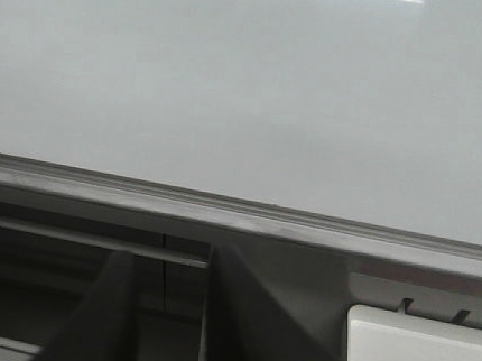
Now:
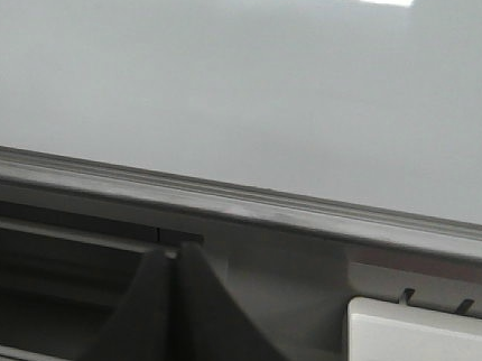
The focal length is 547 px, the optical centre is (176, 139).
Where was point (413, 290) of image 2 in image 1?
[411, 300]
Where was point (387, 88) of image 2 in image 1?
[390, 112]
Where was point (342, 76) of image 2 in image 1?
[347, 100]
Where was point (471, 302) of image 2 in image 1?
[467, 312]
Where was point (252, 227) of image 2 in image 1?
[258, 239]
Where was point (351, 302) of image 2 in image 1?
[351, 309]
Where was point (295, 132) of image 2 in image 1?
[301, 152]
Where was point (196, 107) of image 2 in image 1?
[207, 124]
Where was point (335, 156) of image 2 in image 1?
[339, 175]
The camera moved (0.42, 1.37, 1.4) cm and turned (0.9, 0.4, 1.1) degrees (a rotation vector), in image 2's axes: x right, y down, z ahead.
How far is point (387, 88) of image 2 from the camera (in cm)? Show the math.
In image 1: (390, 112)
Lens distortion: small
Without the rotation = (390, 112) rotated by (-0.9, -0.4, -1.1) degrees = (385, 117)
Parallax in y = 117 - 88 = 29 px
Pixels from centre = 117 - 139 = -22 px
Depth = (focal length * move down - pixels from centre * move ahead) / parallax = (547 * 1.37 - (-22) * 1.4) / 29 = (749.39 - (-30.8)) / 29 = 780.19 / 29 = 26.9 cm
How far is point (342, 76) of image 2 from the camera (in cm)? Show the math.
In image 1: (347, 100)
Lens distortion: small
Without the rotation = (347, 100) rotated by (-0.9, -0.4, -1.1) degrees = (342, 105)
Parallax in y = 105 - 76 = 29 px
Pixels from centre = 105 - 139 = -34 px
Depth = (focal length * move down - pixels from centre * move ahead) / parallax = (547 * 1.37 - (-34) * 1.4) / 29 = (749.39 - (-47.6)) / 29 = 796.99 / 29 = 27.5 cm
